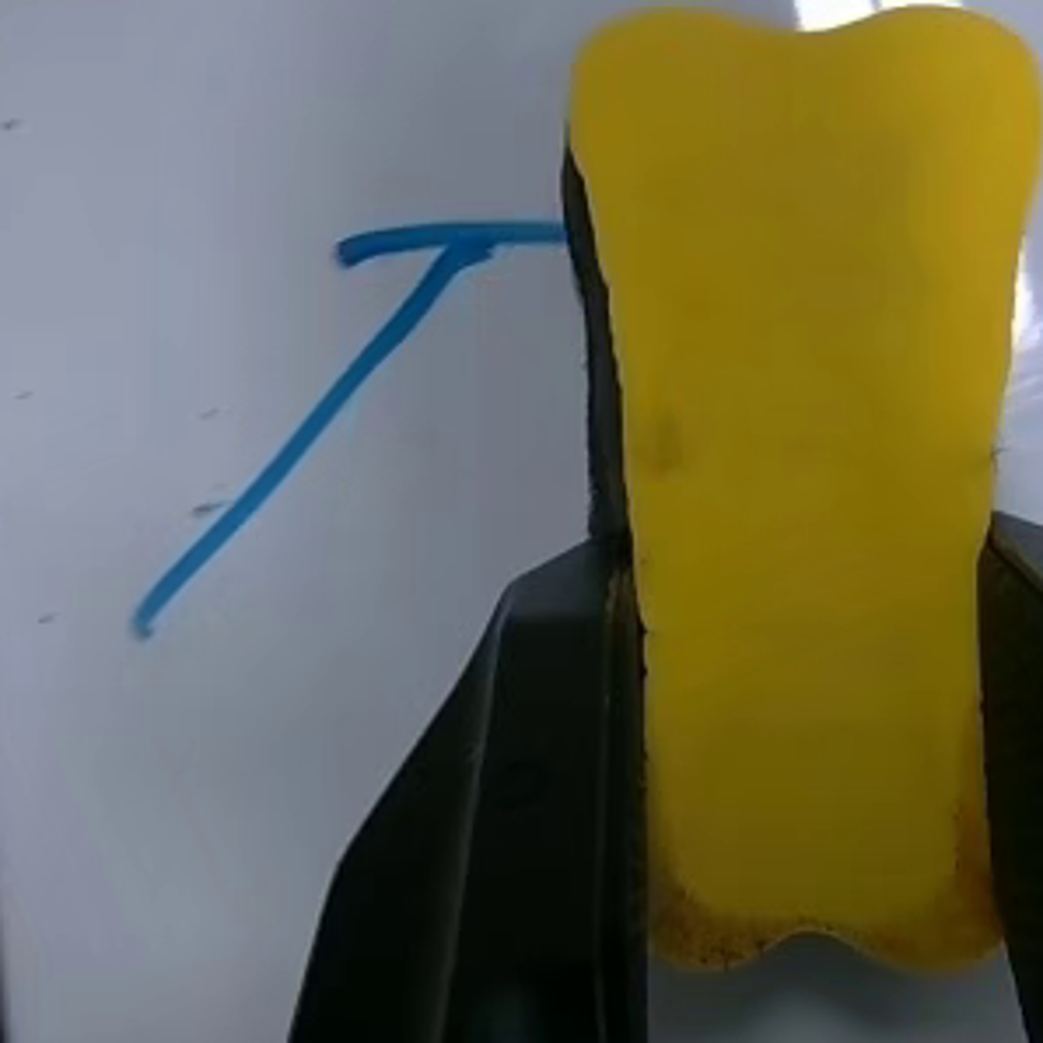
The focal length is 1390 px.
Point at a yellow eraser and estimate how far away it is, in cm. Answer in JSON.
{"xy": [803, 526], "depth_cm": 9.2}
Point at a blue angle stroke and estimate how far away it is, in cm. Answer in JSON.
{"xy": [295, 435], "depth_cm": 12.1}
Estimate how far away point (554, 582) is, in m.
0.09
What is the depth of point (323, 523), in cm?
11.9
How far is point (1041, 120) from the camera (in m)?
0.10
